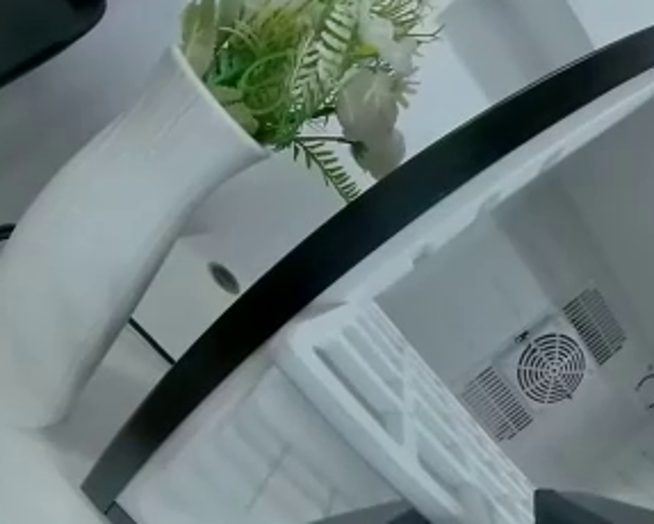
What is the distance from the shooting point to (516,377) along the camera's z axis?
0.30 metres

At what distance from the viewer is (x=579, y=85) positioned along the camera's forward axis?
117 mm

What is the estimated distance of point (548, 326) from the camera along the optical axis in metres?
0.29

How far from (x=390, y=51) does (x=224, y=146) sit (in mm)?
86

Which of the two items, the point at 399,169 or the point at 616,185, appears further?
the point at 616,185

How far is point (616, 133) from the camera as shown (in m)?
0.18

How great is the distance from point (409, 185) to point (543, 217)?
9.48 inches

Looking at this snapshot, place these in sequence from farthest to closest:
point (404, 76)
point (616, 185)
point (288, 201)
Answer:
point (288, 201) > point (616, 185) > point (404, 76)

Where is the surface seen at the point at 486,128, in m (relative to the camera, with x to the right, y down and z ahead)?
(0.058, -0.056, 0.126)

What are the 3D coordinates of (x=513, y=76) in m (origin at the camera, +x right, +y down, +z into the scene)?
(0.310, -0.367, 0.560)

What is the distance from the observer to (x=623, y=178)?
0.662ft

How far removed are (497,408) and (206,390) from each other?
0.29 metres

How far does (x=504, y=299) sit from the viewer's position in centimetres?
30.6

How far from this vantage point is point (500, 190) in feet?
0.45

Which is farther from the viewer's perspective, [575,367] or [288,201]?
[288,201]

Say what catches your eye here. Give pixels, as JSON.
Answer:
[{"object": "shelf", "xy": [422, 429]}]

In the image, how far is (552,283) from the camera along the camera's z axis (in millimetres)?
293

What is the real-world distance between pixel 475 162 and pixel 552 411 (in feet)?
1.02
